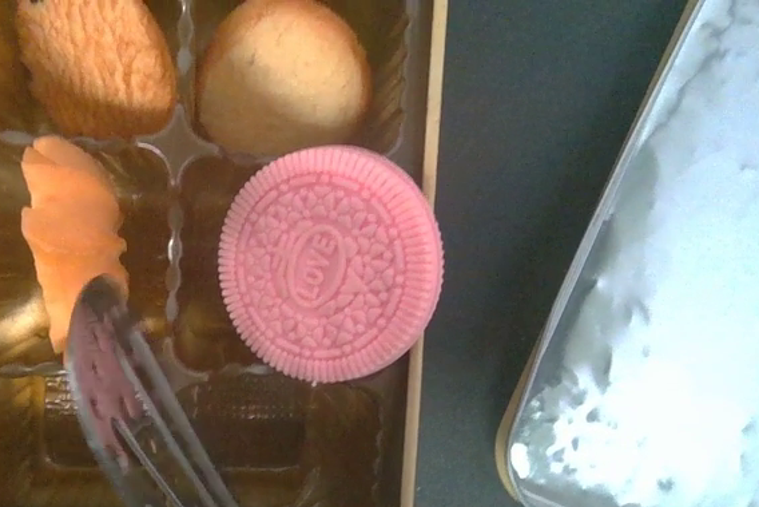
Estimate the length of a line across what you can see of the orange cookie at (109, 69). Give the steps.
Physical size: about 3.0 cm
Opposite edges: (30, 69), (175, 69)
Apparent size = 175 - 30 = 145 px
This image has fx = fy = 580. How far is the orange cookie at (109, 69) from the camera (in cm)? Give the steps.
Distance from the camera = focal length * physical size / apparent size = 580 * 3.0 / 145 = 12.0 cm
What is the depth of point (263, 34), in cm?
11.8
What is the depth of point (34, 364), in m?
0.11
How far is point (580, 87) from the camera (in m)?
0.17
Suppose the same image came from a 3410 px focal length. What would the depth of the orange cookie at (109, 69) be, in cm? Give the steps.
Distance from the camera = focal length * physical size / apparent size = 3410 * 3.0 / 145 = 70.6 cm
